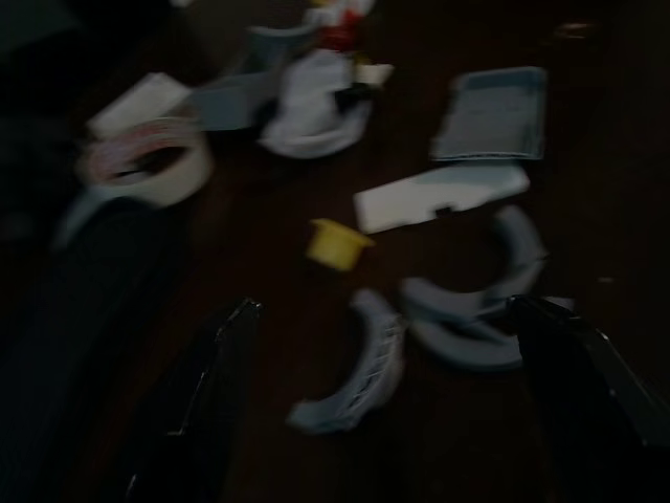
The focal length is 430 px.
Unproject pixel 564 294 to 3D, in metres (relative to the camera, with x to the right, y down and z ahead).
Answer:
(0.101, 0.021, 0.191)

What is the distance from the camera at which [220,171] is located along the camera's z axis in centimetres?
31.8

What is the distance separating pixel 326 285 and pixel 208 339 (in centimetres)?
15.6

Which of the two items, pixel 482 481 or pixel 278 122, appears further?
pixel 278 122

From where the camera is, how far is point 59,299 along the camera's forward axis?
26.3 cm

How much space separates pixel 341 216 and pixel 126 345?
0.156m

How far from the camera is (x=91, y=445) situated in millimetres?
235

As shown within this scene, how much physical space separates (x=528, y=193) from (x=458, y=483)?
0.475 ft

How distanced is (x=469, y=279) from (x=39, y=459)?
244 millimetres

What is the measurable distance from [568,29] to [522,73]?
55mm

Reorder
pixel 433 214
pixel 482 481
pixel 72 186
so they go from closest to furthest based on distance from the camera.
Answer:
pixel 482 481, pixel 433 214, pixel 72 186

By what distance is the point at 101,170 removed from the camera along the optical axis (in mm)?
320

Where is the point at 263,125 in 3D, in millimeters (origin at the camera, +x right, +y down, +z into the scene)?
(-59, -94, 324)

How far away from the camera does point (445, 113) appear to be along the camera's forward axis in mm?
275

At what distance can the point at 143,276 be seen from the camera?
0.269m

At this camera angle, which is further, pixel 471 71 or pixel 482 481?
pixel 471 71

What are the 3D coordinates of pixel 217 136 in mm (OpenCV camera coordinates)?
(-99, -90, 342)

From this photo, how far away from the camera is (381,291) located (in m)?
0.224

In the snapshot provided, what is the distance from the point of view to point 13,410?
9.46 inches

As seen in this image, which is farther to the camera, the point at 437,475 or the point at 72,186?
the point at 72,186

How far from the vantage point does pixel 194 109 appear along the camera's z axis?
329 mm

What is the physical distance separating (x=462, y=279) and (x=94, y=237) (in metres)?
0.234

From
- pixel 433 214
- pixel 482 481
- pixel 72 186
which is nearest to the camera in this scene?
pixel 482 481
